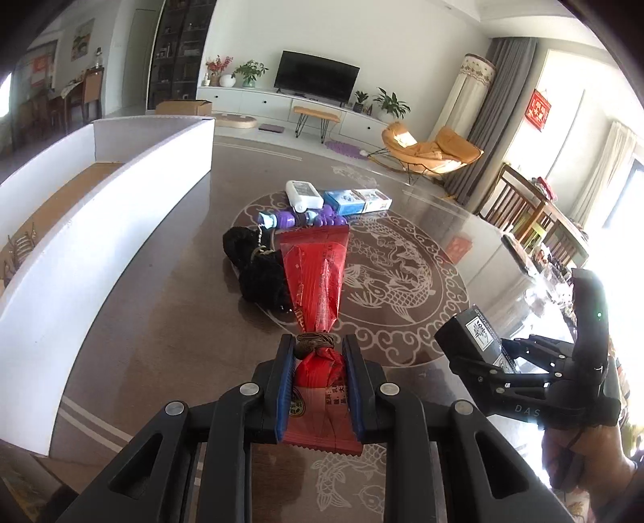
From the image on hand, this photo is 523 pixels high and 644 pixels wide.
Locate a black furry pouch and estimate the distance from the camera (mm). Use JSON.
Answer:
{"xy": [254, 270], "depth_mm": 230}

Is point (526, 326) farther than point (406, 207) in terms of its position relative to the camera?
No

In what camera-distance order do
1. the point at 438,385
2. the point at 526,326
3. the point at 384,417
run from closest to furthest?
the point at 384,417, the point at 438,385, the point at 526,326

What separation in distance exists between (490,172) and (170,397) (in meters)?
3.138

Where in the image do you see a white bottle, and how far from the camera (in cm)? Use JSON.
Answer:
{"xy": [304, 195], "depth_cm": 34.3}

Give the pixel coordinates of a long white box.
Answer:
[101, 225]

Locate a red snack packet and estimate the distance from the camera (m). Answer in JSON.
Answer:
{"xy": [316, 274], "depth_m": 0.129}

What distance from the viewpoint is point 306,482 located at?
13.4 centimetres

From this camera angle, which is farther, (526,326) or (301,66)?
(301,66)

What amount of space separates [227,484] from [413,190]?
63.4 cm

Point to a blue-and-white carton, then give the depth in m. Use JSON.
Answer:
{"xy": [358, 201], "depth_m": 0.377}

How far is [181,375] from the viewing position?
18.1cm

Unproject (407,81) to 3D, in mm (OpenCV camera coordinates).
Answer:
(1075, -2321, 2077)

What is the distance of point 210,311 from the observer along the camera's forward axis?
0.231m

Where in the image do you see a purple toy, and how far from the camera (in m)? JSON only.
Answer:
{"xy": [302, 219], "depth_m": 0.332}

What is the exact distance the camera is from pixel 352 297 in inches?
10.10

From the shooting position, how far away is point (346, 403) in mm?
90

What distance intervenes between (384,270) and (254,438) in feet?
0.875

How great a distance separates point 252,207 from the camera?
36.4 cm

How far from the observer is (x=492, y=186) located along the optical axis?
215.5 cm

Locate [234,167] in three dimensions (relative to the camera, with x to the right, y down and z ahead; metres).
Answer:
(-0.161, -0.222, 0.443)

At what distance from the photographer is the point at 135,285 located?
0.220 metres

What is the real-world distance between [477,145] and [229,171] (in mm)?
3032
